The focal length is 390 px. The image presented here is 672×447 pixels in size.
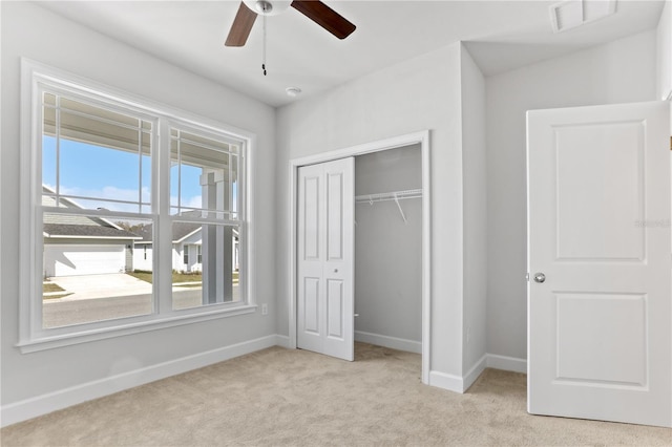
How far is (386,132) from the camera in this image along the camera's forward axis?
3580 mm

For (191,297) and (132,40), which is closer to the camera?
(132,40)

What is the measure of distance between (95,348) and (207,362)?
1.02 meters

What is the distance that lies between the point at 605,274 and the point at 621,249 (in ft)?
0.63

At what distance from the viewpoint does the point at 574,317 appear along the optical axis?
2574 millimetres

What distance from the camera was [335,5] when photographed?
264cm

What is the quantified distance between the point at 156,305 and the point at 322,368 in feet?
5.17

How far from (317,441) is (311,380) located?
101cm

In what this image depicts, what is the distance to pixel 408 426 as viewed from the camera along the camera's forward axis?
2430mm

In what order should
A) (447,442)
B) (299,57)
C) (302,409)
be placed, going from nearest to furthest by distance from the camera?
(447,442)
(302,409)
(299,57)

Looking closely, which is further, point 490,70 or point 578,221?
point 490,70

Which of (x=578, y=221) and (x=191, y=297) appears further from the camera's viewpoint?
(x=191, y=297)

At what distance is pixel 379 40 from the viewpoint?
311 cm

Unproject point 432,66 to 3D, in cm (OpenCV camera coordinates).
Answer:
(82, -133, 329)

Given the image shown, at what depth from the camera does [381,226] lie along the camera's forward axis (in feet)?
14.9

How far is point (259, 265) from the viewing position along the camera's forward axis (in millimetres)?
4301

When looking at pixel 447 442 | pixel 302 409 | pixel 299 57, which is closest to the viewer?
pixel 447 442

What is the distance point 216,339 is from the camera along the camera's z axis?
3.79 m

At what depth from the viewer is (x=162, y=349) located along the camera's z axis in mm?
3330

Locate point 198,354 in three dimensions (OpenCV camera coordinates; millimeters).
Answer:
(-1274, 1215, 3598)

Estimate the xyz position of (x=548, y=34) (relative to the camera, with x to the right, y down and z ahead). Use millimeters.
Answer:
(1642, -1463, 2988)

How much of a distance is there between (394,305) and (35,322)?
325cm

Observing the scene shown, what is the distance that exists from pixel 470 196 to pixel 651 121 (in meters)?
1.26
